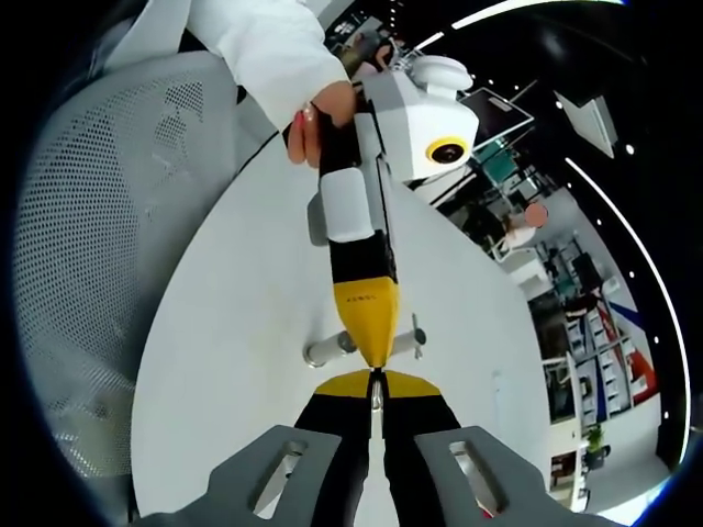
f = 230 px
[request] distance camera the spot at pixel (x=456, y=85)
Roughly is fine.
[reply] 0.10 m.
[request] Not the pixel distance, the real one: how far is the spot at pixel (x=470, y=396) from the spot at pixel (x=410, y=295)? Roughly is fine.
[reply] 0.22 m.
[request] Which of the spot at pixel (x=410, y=295) and the spot at pixel (x=210, y=254) is the camera farther from?
[reply] The spot at pixel (x=410, y=295).
[request] For this photo, is the spot at pixel (x=470, y=396) or the spot at pixel (x=487, y=238) closer to the camera?
[reply] The spot at pixel (x=470, y=396).
[request] Compute the depth of the spot at pixel (x=365, y=171) in camera coordinates. Roughly is fine.
[reply] 0.10 m.
[request] So how far away from us is the spot at pixel (x=404, y=392) in this picture? Roughly is fine.
[reply] 0.08 m.
